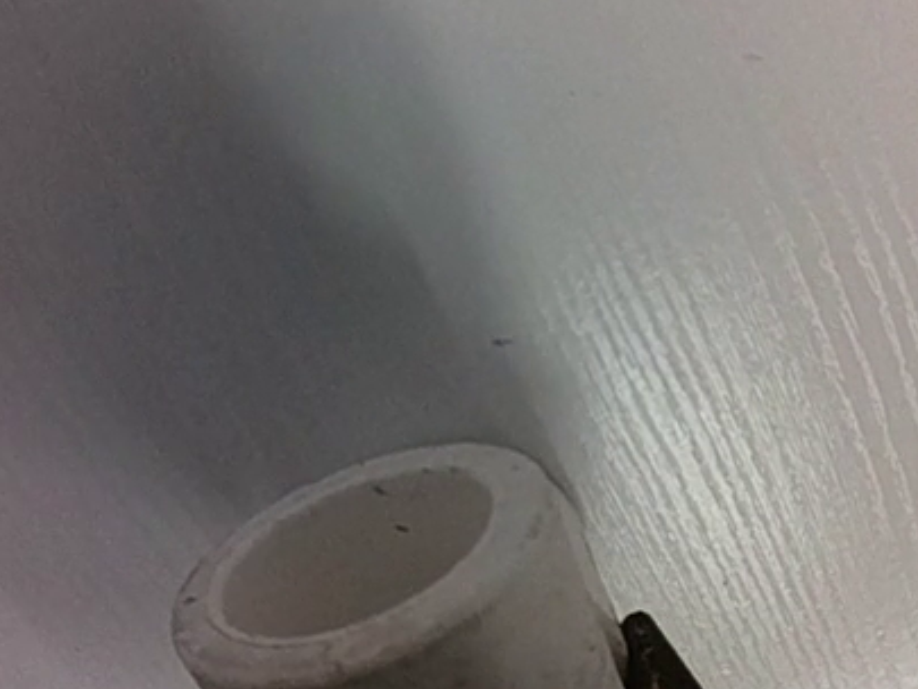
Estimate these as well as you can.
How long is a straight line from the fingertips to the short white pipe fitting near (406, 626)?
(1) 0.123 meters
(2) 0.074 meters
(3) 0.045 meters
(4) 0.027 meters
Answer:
(3)
